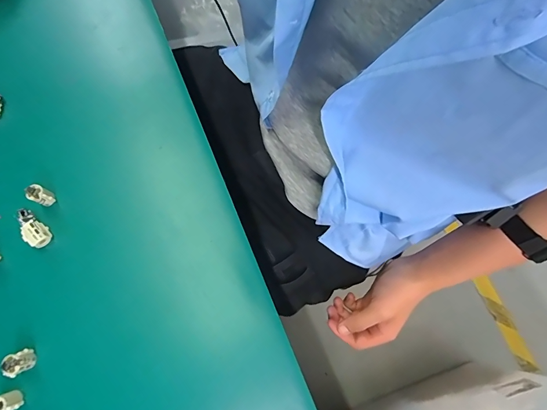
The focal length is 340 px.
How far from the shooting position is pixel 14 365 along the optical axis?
236 mm

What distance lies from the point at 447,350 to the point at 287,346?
2.943 feet

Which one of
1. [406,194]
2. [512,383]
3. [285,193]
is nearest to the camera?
[406,194]

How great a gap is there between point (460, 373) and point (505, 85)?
0.914 meters

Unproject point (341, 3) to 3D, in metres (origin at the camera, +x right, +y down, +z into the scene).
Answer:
(0.049, -0.151, 0.258)

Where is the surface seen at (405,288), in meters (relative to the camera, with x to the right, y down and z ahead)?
(0.153, 0.098, 0.411)

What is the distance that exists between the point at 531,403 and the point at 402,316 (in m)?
0.393

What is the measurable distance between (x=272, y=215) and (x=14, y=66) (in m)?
0.344

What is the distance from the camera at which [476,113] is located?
22.6 cm

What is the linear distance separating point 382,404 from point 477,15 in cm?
93.6

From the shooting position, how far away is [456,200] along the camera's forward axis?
12.33 inches

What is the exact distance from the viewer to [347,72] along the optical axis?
0.306 metres

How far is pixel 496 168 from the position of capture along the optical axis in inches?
10.16

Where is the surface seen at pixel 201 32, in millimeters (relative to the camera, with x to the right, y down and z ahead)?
(-237, -561, 1070)

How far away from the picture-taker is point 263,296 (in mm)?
296

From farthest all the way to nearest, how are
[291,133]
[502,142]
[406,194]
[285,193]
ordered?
[285,193] > [291,133] > [406,194] > [502,142]

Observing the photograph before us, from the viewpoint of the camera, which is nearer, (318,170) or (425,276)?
(318,170)

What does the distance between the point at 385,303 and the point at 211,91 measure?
15.16 inches

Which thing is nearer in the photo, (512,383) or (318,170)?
(318,170)

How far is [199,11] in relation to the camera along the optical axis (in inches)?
41.11

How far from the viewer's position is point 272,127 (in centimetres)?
39.1

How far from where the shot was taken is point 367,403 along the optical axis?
911 mm
